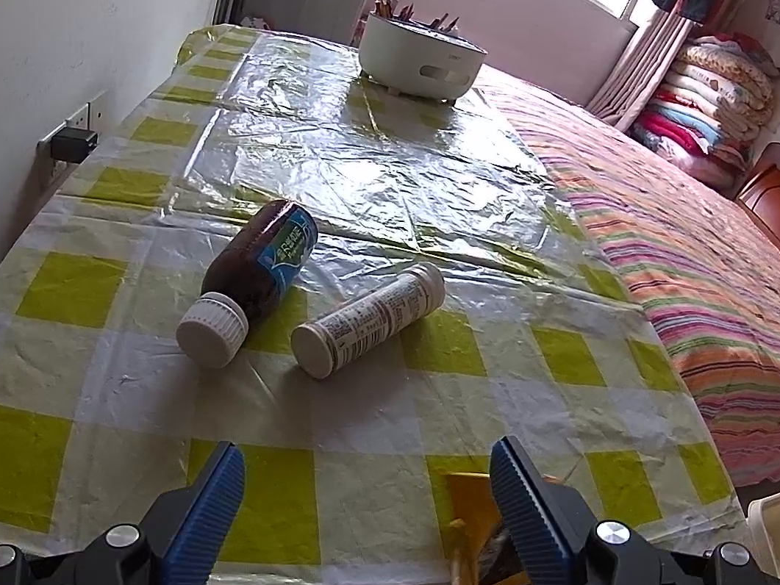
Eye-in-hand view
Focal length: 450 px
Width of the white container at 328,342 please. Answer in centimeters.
2.6 cm.
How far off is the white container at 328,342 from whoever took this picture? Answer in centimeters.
21.7 cm.
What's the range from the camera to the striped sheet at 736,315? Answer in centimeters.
52.6 cm.
